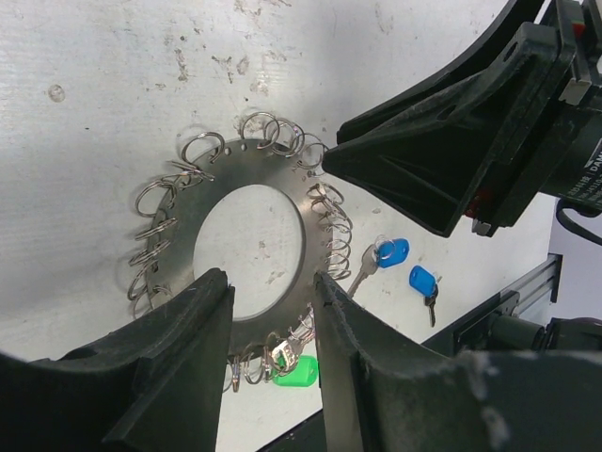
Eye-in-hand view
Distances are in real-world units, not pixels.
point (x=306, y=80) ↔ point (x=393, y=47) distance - 10.2 centimeters
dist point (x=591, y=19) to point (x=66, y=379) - 20.5 centimeters
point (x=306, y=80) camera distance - 26.4 centimeters
